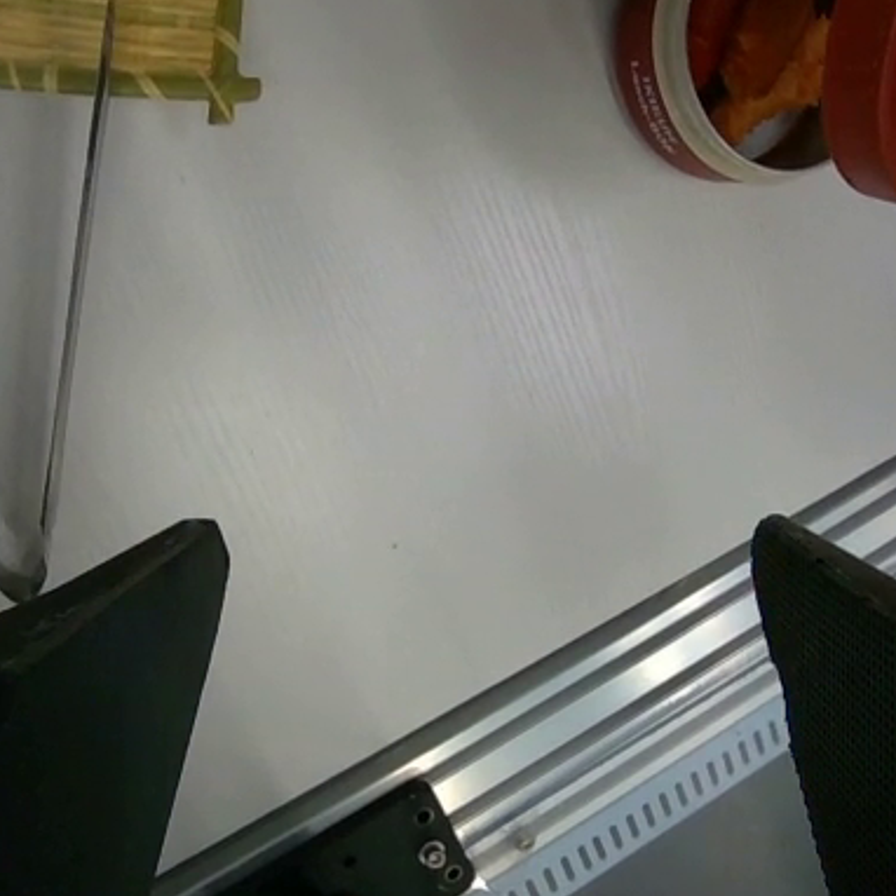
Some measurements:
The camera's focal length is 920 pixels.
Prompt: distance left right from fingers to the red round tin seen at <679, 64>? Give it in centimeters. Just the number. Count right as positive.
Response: 8

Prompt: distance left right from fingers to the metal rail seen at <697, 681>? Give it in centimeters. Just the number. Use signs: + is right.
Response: 12

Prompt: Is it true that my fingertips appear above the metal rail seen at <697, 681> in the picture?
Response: yes

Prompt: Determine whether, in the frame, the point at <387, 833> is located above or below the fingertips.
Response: below

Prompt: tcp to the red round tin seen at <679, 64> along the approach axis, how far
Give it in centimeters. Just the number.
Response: 26

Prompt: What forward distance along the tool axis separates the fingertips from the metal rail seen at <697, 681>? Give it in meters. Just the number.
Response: 0.13

